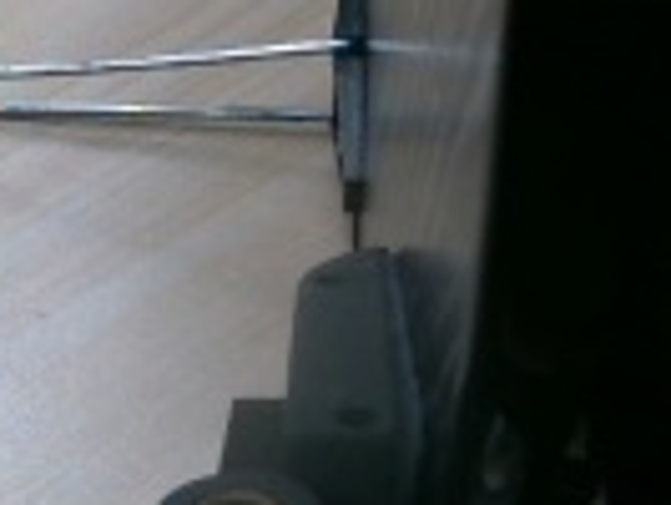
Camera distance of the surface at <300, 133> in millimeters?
219 mm
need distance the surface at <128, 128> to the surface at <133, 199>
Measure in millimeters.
15 mm
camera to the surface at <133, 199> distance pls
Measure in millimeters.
207 mm
